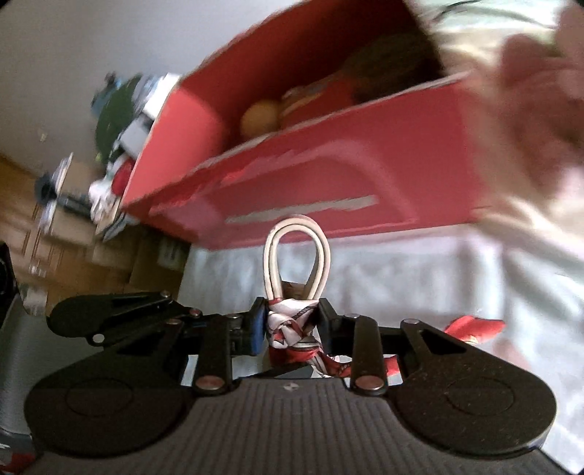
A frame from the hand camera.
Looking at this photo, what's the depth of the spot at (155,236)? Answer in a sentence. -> It's roughly 1218 millimeters from the lens.
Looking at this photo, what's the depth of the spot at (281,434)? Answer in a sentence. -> It's roughly 41 millimeters from the lens.
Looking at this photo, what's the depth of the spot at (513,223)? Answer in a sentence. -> It's roughly 145 millimeters from the lens.
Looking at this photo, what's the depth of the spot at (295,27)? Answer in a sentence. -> It's roughly 221 millimeters from the lens.
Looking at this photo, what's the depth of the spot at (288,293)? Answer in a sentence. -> It's roughly 137 millimeters from the lens.
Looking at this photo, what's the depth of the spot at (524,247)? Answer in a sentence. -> It's roughly 136 millimeters from the lens.
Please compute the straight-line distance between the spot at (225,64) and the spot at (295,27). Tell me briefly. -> 99 millimeters
